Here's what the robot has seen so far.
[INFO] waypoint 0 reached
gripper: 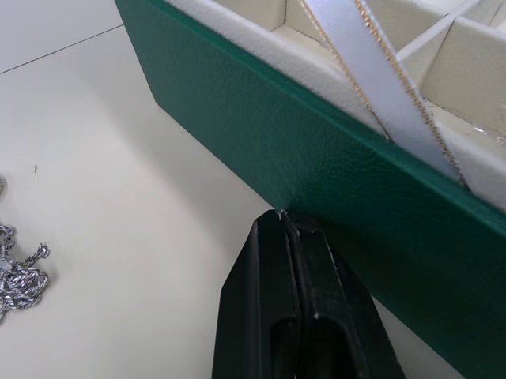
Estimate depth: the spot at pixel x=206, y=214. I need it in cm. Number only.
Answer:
11.4
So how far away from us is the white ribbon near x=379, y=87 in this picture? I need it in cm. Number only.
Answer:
5.6
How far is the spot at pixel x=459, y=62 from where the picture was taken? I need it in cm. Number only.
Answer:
12.0
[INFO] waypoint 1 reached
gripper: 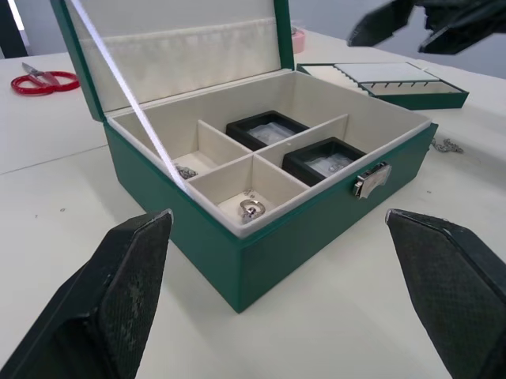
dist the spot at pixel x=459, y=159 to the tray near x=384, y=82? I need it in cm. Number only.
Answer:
18.5
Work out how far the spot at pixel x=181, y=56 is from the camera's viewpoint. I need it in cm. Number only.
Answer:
29.6
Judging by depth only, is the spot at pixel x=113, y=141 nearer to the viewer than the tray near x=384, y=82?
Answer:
Yes
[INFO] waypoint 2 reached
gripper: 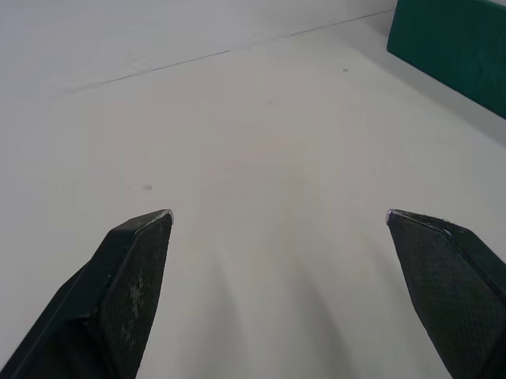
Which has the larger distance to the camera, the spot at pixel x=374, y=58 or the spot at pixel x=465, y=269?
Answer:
spot at pixel x=374, y=58
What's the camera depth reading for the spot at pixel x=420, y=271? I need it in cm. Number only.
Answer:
8.2
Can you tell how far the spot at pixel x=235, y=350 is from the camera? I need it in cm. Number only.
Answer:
12.1
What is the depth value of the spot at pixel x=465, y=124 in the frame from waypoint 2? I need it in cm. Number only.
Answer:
20.5
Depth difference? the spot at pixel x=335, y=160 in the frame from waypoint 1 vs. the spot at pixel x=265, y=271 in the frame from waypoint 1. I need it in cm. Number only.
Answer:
12.0
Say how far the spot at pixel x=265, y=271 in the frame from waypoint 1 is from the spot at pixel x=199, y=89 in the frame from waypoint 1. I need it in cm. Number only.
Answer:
21.4
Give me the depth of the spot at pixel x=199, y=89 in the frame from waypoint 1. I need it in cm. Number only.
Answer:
31.8
